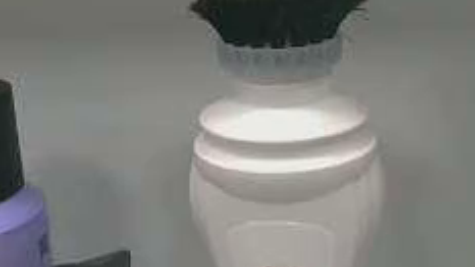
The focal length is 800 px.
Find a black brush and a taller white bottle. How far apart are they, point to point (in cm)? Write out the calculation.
Black brush: at (264, 11), depth ≈ 15.8 cm
Taller white bottle: at (286, 178), depth ≈ 16.1 cm
Gap across the image ≈ 3.4 cm
Depth gap = 16.1 - 15.8 = 0.3 cm
Distance = sqrt(gap across the image^2 + depth gap^2) = sqrt(3.4^2 + 0.3^2) = 3.4 cm
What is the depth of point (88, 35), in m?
0.246
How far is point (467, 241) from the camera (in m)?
0.249
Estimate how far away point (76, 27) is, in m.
0.245
